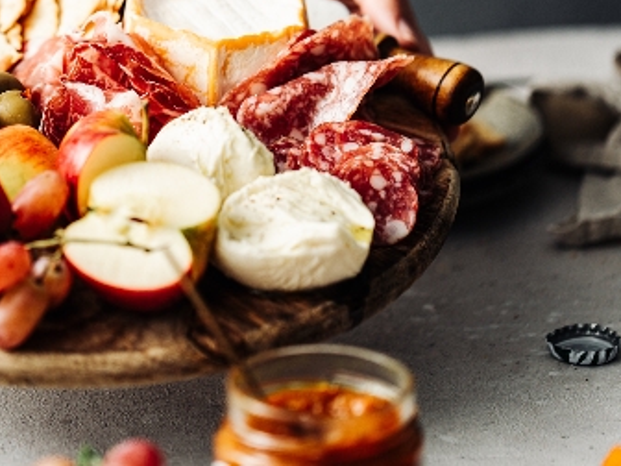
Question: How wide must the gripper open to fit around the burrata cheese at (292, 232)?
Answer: 6.5 centimeters.

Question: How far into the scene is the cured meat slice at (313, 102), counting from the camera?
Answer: 87.4 centimeters.

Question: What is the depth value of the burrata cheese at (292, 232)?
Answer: 74.2 centimeters.

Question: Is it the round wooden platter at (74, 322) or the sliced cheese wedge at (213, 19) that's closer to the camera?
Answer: The round wooden platter.

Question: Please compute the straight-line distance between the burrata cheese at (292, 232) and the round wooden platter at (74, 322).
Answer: 9.8 centimeters.

